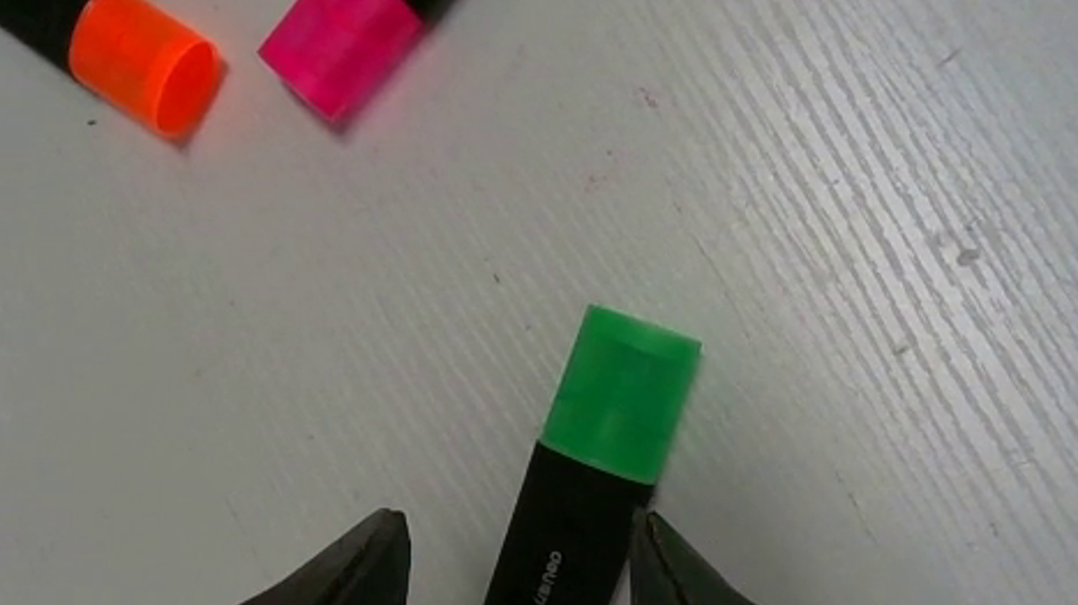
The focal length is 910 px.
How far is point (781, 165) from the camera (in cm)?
19.4
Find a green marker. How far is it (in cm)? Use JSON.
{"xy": [603, 449], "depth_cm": 19.1}
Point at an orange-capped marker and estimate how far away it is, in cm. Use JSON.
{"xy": [125, 49], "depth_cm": 22.0}
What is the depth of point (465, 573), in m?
0.21
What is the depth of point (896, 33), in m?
0.19
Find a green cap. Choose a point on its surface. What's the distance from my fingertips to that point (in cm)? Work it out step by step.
Where the fingertips would meet: pixel (516, 535), depth ≈ 14.9 cm
Green cap: pixel (629, 375), depth ≈ 19.1 cm
Ahead = object depth - fingertip depth = 19.1 - 14.9 = 4.2 cm
Right of the fingertips ≈ 2.2 cm
Down from the fingertips ≈ -2.9 cm
Total distance = sqrt(ahead^2 + right^2 + down^2) = sqrt(4.2^2 + 2.2^2 + (-2.9)^2) = 5.6 cm
